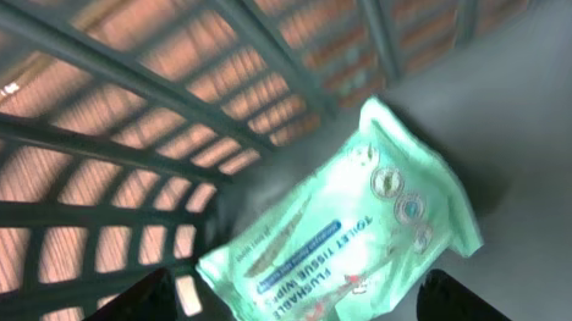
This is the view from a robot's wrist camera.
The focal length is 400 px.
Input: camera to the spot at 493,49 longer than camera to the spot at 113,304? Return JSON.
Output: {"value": true}
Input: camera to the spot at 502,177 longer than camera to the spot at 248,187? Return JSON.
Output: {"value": false}
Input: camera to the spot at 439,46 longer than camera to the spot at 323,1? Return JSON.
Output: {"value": true}
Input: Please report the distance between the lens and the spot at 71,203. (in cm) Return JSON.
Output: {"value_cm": 15.0}
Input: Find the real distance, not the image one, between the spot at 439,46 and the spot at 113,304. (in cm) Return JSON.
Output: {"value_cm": 16.7}
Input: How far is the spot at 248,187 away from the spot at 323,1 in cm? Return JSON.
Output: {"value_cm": 12.4}
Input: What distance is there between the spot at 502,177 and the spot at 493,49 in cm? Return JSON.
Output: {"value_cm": 6.3}
